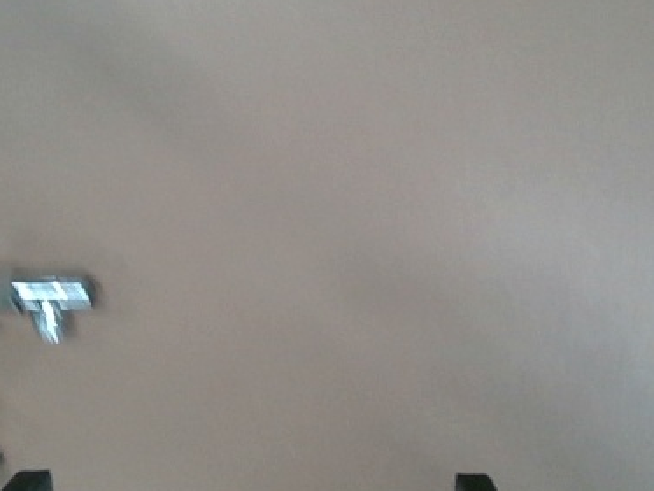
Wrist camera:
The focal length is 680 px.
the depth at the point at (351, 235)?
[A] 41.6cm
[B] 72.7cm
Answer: [A] 41.6cm
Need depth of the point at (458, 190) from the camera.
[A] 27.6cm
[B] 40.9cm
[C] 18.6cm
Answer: [B] 40.9cm
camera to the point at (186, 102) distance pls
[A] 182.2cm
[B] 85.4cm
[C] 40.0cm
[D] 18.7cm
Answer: [C] 40.0cm
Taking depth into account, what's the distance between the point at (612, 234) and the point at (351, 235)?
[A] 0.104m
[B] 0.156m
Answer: [B] 0.156m
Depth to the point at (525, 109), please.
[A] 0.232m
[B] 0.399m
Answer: [B] 0.399m
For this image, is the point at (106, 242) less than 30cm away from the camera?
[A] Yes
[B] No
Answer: [B] No
